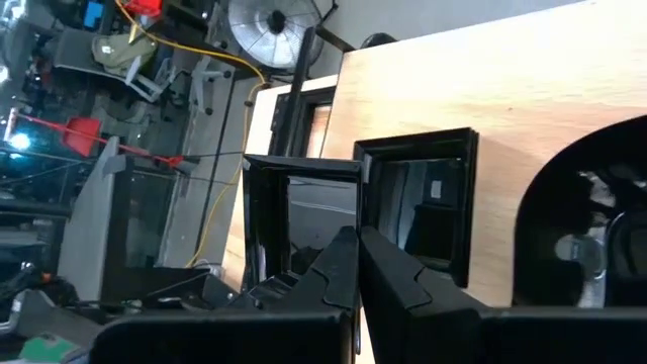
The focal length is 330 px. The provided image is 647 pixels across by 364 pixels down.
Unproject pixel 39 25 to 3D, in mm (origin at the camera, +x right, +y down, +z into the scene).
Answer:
(-2321, -1250, 2598)

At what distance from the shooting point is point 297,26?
5.640 ft

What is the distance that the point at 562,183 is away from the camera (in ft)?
0.329

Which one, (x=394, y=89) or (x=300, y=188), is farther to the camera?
(x=394, y=89)

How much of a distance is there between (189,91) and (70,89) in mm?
964

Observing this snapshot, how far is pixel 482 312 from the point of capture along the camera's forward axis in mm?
35

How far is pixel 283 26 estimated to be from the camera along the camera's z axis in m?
1.707

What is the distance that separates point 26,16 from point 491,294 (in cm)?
369.3

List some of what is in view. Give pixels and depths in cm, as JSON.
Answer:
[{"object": "square plate", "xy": [420, 206], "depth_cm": 14.5}]

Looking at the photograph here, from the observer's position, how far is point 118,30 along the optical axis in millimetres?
2701

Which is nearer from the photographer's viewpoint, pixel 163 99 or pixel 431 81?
pixel 431 81

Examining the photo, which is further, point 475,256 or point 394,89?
point 394,89

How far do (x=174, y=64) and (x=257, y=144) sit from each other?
2482mm

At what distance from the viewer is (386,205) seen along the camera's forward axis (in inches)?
6.18

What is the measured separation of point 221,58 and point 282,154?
200.7 cm

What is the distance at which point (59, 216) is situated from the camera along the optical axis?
1.151 metres

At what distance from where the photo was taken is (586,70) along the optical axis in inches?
4.56

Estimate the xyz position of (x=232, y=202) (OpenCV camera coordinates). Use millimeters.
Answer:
(-705, 150, 2369)
